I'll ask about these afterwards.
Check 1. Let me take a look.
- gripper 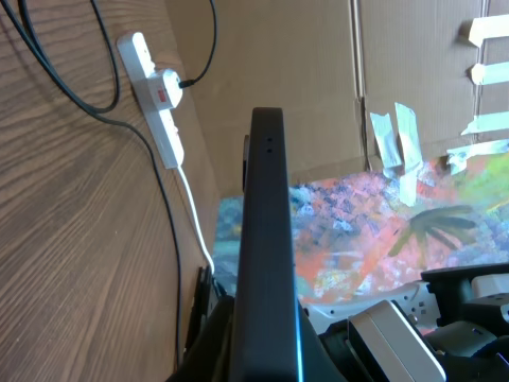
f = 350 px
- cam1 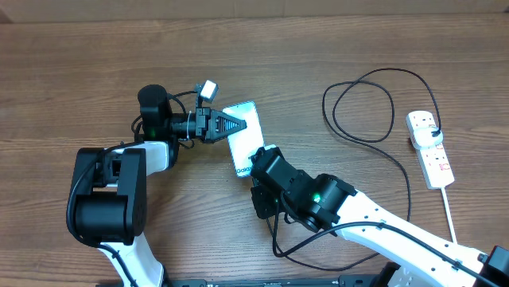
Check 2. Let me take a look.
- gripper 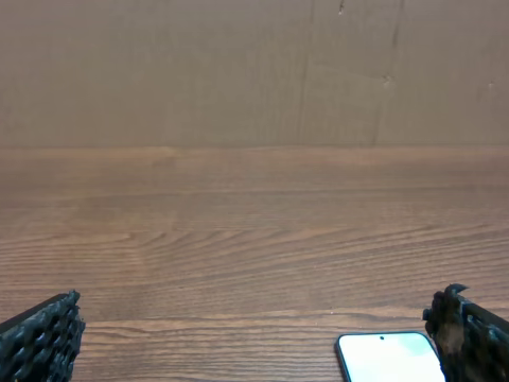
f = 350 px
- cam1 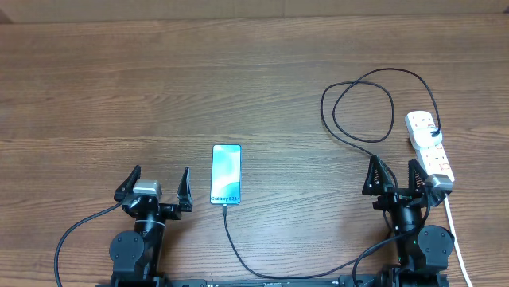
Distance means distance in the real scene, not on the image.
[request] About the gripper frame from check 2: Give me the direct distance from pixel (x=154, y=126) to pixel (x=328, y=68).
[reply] Just about 31.1 centimetres.
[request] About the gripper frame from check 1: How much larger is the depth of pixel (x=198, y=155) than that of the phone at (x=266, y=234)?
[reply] Roughly 74.5 centimetres farther from the camera.
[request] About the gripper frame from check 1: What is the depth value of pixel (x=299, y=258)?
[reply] Somewhere near 118.4 centimetres.
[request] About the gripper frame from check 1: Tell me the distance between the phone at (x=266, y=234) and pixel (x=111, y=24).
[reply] It's about 47.6 centimetres.
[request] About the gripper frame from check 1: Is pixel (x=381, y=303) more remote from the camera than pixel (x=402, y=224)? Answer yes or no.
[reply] No.
